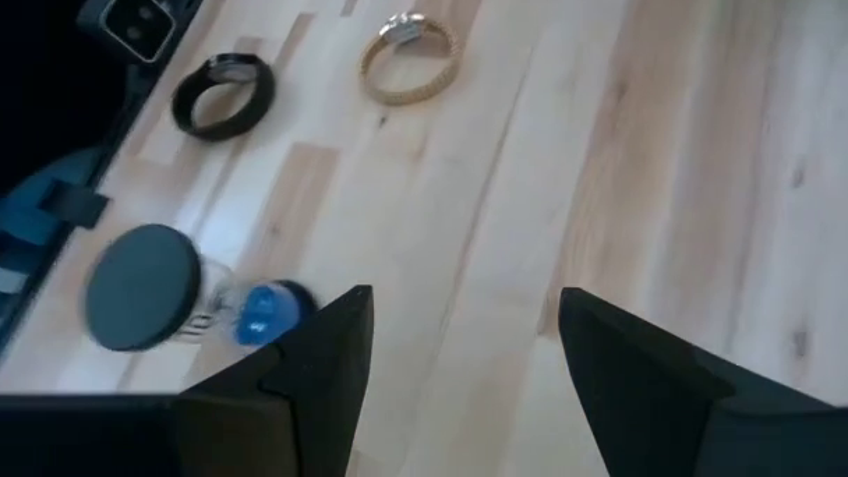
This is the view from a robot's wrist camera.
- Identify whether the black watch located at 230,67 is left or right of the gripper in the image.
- left
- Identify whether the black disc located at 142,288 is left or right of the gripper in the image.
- left
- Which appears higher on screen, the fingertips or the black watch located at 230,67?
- the black watch located at 230,67
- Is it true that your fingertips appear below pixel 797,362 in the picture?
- no
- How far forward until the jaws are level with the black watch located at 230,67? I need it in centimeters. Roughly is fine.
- 22 centimeters
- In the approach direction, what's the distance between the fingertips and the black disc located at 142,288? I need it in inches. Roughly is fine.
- 2 inches
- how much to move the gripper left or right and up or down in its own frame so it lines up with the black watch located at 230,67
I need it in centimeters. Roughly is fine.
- 14 centimeters left, then 5 centimeters up
